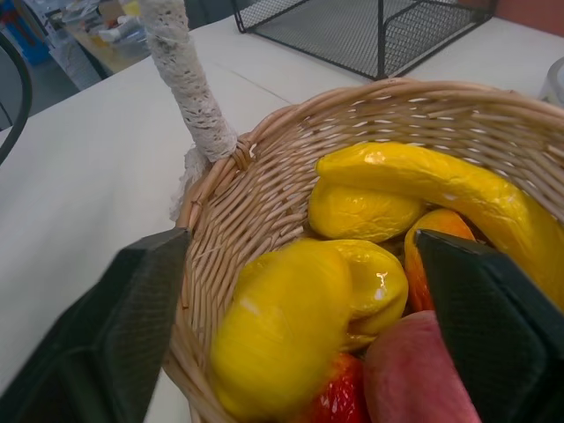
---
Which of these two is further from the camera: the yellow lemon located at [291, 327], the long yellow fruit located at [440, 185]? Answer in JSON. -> {"value": "long yellow fruit"}
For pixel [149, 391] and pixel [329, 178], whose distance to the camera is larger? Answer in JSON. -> {"value": "pixel [329, 178]"}
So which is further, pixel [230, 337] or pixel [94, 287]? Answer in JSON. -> {"value": "pixel [230, 337]"}
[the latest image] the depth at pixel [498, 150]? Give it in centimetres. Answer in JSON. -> {"value_cm": 19.4}
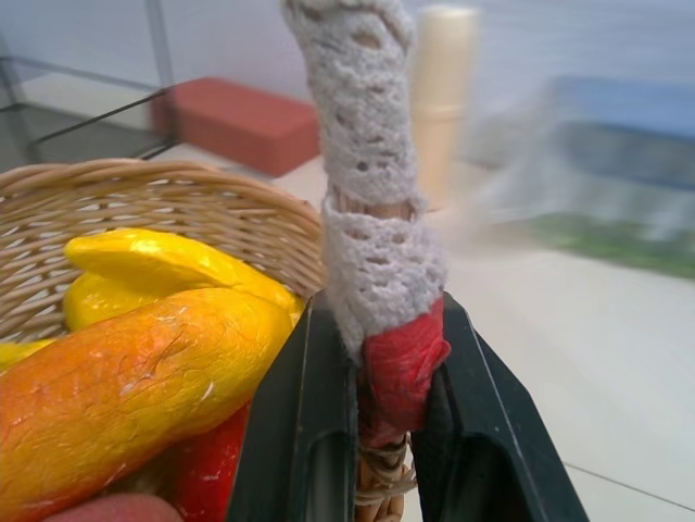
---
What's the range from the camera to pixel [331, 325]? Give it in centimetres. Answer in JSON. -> {"value_cm": 6.9}
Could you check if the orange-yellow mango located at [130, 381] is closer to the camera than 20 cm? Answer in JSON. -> {"value": true}
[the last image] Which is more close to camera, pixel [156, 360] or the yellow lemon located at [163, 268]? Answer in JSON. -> {"value": "pixel [156, 360]"}
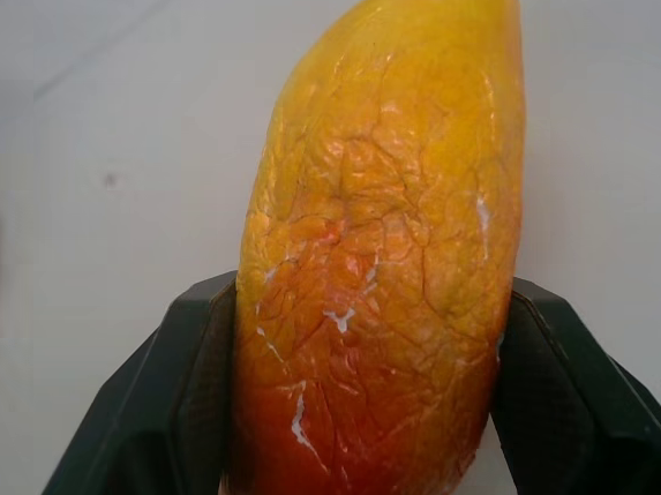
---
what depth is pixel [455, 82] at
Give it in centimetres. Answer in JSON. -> {"value_cm": 7.2}
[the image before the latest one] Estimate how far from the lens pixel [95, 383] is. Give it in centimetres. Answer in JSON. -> {"value_cm": 12.4}
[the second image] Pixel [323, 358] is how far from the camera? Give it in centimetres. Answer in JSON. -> {"value_cm": 6.3}
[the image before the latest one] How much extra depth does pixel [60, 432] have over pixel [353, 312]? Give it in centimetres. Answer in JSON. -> {"value_cm": 5.7}
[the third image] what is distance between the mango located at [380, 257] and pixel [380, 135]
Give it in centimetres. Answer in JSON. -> {"value_cm": 1.9}
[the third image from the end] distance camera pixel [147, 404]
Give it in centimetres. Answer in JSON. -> {"value_cm": 7.1}
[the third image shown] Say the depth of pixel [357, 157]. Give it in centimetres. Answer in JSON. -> {"value_cm": 6.9}
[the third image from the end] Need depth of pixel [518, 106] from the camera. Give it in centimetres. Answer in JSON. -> {"value_cm": 17.8}
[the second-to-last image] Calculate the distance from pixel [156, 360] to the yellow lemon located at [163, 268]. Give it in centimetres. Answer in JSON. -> {"value_cm": 6.0}
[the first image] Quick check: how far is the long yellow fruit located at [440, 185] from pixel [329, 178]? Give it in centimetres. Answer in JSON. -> {"value_cm": 5.9}
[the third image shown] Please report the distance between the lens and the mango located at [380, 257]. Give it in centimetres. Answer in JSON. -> {"value_cm": 6.6}
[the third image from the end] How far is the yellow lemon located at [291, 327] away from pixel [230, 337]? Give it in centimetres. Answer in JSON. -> {"value_cm": 2.3}
